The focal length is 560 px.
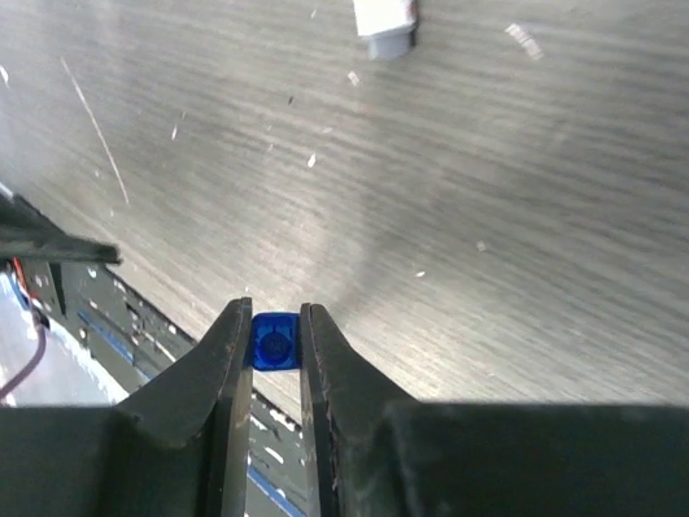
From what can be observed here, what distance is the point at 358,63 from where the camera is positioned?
0.498ft

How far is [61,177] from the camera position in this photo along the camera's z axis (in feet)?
1.089

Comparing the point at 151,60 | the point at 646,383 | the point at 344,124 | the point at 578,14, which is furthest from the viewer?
the point at 151,60

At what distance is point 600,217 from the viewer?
12.7 centimetres

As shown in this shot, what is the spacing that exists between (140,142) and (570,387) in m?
0.199

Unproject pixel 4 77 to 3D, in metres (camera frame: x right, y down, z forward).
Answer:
(-0.216, -0.115, 0.332)

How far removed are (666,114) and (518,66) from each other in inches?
1.20

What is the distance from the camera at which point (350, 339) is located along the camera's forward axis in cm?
20.1

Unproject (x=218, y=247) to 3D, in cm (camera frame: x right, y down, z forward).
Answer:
(-5.4, -0.5, 23.8)

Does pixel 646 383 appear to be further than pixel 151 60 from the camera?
No

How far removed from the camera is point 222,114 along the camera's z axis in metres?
0.200

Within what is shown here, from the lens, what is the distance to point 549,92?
0.123 meters

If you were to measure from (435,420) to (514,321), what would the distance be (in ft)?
0.409

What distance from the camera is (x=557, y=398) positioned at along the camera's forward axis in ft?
0.504

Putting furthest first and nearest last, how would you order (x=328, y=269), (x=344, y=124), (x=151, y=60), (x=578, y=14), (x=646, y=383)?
(x=151, y=60) → (x=328, y=269) → (x=344, y=124) → (x=646, y=383) → (x=578, y=14)

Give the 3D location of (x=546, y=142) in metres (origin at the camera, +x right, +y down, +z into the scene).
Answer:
(0.044, -0.026, 0.128)

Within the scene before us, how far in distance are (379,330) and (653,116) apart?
10.4 centimetres

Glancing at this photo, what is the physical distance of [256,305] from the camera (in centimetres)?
23.5

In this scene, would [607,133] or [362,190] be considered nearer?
[607,133]

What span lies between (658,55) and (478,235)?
5.7cm

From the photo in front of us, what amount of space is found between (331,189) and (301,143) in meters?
0.018

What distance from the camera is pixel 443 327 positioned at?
170 mm
